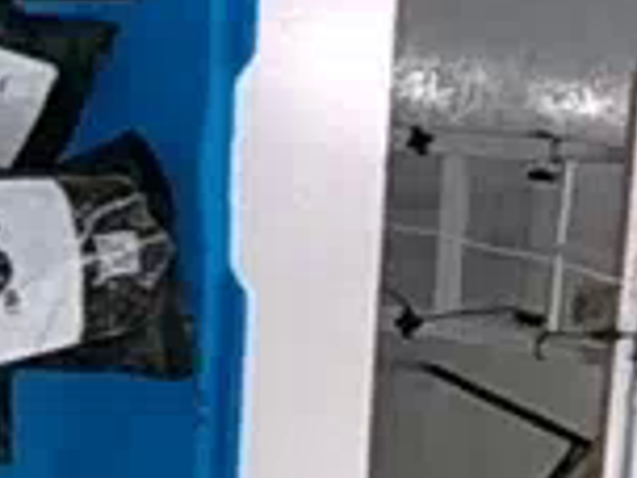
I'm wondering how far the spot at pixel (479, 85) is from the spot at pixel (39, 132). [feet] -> Around 6.1 ft.
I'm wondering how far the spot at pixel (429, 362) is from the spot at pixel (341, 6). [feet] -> Around 5.3 ft.
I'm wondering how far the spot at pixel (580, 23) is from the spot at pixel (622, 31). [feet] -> Around 0.9 ft.
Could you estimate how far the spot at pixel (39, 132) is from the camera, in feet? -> Around 1.1 ft.
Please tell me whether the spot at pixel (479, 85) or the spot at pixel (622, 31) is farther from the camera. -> The spot at pixel (622, 31).
